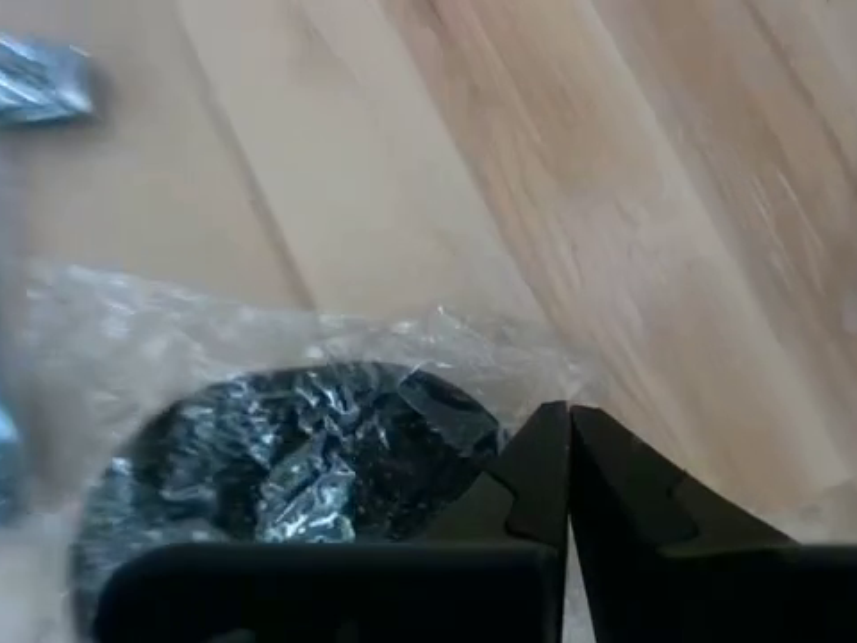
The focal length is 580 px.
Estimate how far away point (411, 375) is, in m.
0.121
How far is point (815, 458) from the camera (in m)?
0.125
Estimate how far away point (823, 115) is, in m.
0.132
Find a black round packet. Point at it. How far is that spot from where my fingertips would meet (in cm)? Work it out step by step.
Where the fingertips would meet: at (570, 423), depth ≈ 10.9 cm
Black round packet: at (324, 454), depth ≈ 12.0 cm
Forward = object depth - fingertip depth = 12.0 - 10.9 = 1.1 cm
Right of the fingertips ≈ -5.0 cm
Down from the fingertips ≈ 0.8 cm
Distance = √(forward² + right² + down²) = √(1.1² + (-5.0)² + 0.8²) = 5.2 cm
